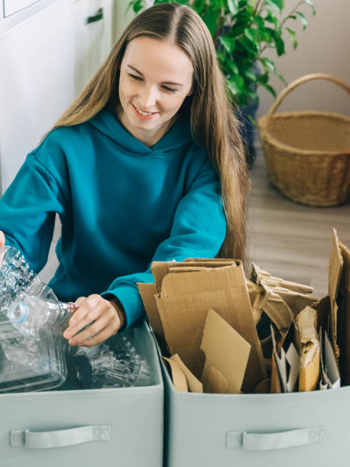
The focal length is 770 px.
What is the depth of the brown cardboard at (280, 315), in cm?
136.4
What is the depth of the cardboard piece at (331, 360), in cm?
127.6
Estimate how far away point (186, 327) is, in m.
1.269
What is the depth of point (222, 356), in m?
1.242
